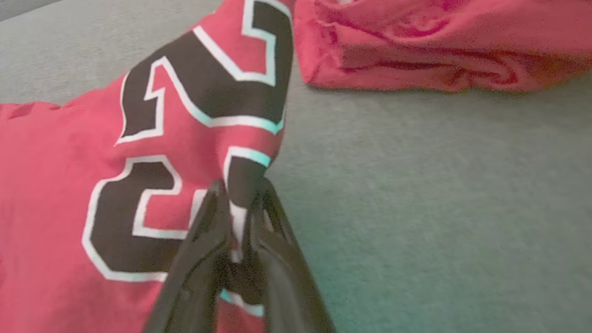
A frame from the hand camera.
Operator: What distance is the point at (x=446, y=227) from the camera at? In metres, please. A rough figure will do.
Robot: 0.17 metres
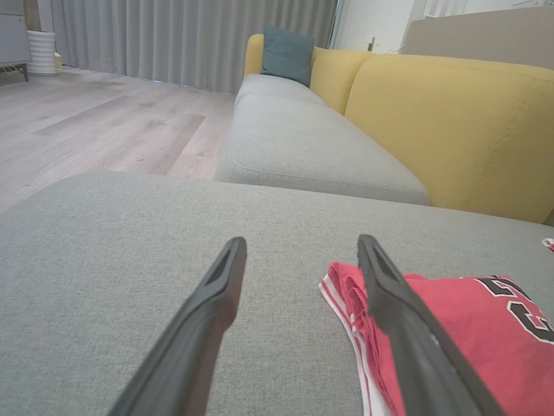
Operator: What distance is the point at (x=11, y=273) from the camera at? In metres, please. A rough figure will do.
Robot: 0.26 metres
